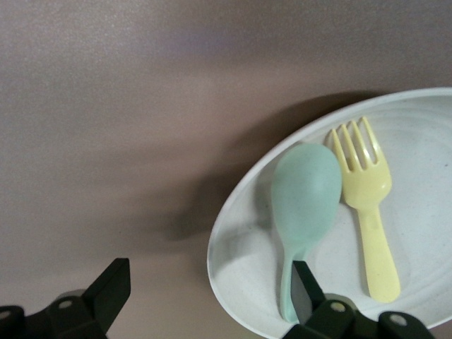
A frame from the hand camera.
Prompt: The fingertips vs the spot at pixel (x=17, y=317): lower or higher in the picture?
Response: higher

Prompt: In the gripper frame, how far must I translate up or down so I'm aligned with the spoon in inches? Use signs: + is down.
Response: -2.3

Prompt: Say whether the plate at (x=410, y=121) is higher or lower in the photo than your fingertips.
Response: higher

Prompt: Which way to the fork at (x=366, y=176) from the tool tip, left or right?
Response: right

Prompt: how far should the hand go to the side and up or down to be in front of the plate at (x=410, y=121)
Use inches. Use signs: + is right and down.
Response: (+4.2, -3.6)

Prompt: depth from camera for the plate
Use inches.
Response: 5.7

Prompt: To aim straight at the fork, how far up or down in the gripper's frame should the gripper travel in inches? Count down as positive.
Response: -2.4

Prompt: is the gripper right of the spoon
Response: no

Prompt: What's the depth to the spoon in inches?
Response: 5.4

